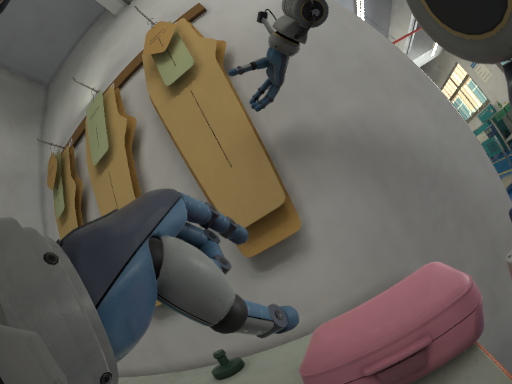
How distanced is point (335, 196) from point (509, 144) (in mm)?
6256

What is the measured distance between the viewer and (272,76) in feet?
1.503

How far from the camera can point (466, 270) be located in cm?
35.9

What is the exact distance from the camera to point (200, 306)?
0.075 metres

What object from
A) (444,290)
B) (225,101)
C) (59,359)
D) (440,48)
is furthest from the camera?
(440,48)

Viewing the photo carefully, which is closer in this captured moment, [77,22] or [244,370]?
[244,370]

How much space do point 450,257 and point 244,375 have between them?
515 mm

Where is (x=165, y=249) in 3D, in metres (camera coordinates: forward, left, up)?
(0.074, 0.031, -0.020)

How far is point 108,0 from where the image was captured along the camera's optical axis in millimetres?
962

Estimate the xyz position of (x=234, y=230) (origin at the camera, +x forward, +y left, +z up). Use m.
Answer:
(0.166, 0.015, -0.028)

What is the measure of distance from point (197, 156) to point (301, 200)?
0.892 ft

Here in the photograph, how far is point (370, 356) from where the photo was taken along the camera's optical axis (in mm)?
159

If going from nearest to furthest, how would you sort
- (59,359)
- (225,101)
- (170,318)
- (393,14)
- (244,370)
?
(59,359) < (244,370) < (225,101) < (170,318) < (393,14)

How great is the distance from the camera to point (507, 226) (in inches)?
12.74

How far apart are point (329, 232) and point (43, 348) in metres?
0.516

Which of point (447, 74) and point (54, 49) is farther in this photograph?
point (447, 74)

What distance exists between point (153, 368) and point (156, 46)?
3.691 feet

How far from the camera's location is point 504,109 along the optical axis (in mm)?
2503

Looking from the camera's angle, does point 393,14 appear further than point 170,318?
Yes

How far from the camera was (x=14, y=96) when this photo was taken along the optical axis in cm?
106.0

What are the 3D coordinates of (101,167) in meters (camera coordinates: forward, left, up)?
(0.716, 0.560, 0.089)

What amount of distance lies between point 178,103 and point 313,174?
1.384ft

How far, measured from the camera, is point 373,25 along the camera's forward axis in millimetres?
2899
